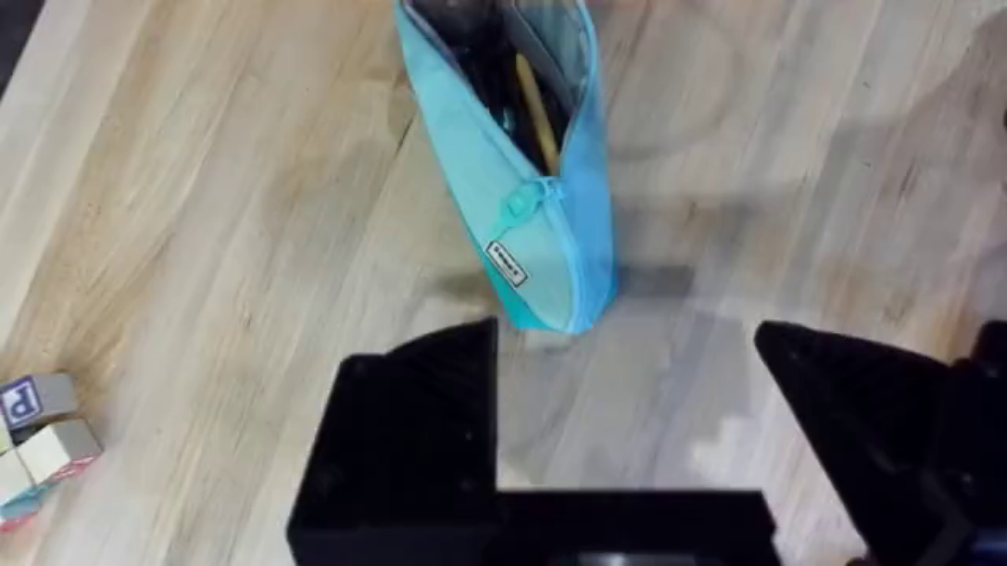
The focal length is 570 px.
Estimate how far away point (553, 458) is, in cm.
38.9
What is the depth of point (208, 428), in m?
0.412
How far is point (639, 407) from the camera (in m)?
0.387
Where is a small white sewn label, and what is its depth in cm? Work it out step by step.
Position in the image: (505, 264)
Endpoints: (488, 244), (523, 282)
Span in pixels = √((523 - 488)² + (282 - 244)²) = 52 px
Actual span ≈ 3.2 cm
Depth = focal length · actual span / span in pixels = 570 · 3.2 / 52 = 35.1 cm
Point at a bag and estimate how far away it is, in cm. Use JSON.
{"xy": [537, 217], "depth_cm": 31.7}
